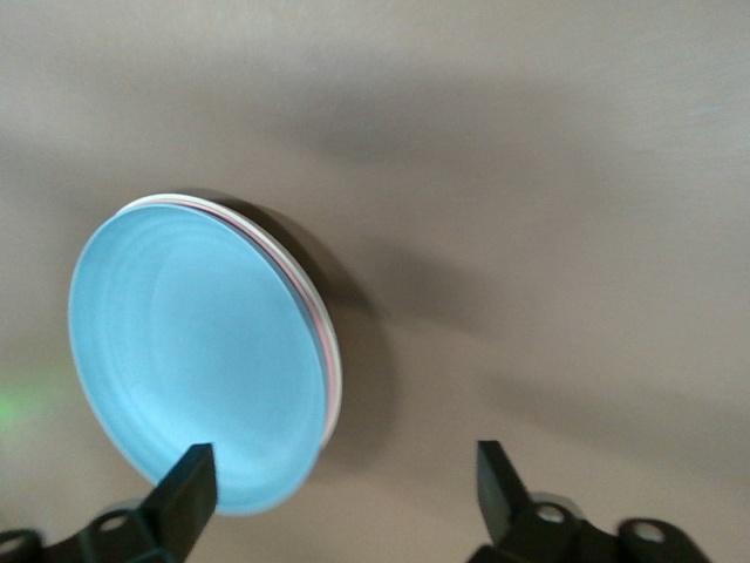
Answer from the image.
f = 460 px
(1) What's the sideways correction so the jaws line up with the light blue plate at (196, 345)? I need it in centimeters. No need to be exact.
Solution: 12 centimeters left
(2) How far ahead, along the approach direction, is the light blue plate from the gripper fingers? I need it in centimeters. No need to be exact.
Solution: 16 centimeters
